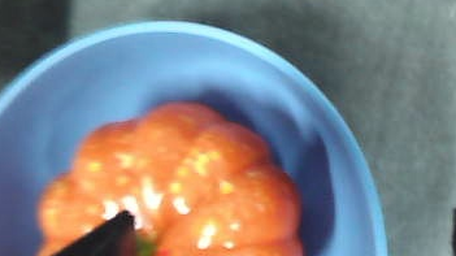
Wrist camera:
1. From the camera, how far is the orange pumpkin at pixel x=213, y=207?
162 mm
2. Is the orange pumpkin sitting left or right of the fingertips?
Left
